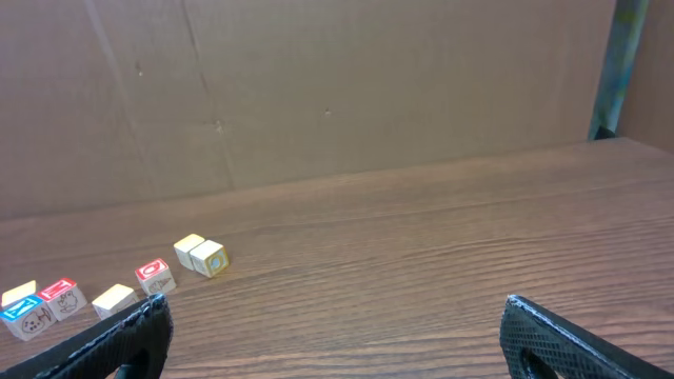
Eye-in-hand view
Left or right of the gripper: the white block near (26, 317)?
left

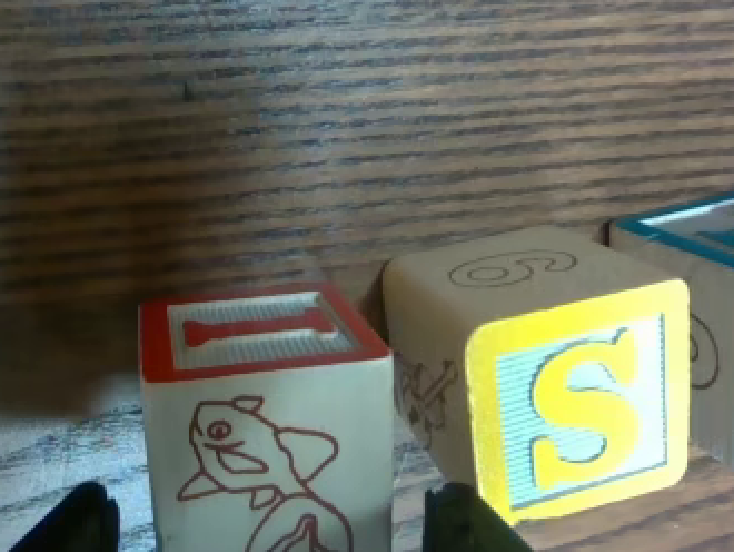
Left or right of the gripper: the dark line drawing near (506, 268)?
right

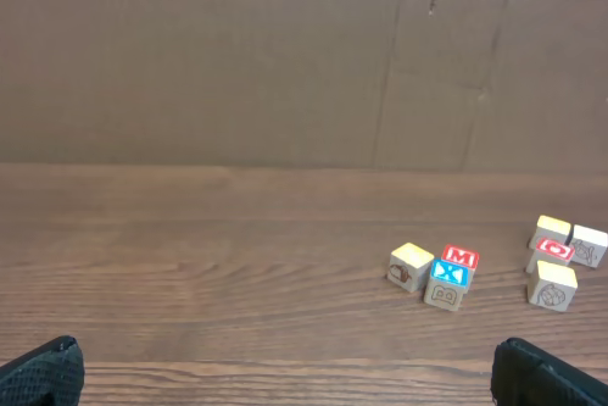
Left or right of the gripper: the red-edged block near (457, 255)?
right

